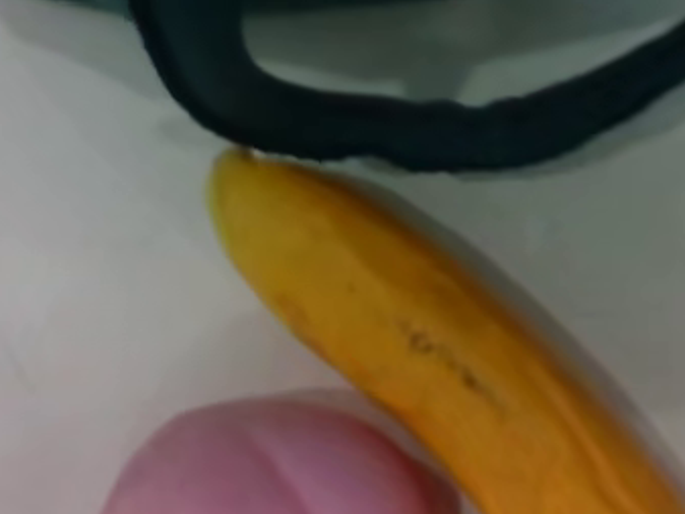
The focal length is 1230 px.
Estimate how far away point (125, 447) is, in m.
0.274
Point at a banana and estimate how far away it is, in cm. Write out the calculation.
Pixel: (578, 498)
Endpoints: (413, 434), (525, 328)
Size in the image = √((525 - 413)² + (434 - 328)²) = 154 px
Real size ≈ 3.0 cm
Depth = focal length × real size / size in the image = 1230 × 3.0 / 154 = 24.0 cm
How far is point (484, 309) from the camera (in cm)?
24.5
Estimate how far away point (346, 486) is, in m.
0.236
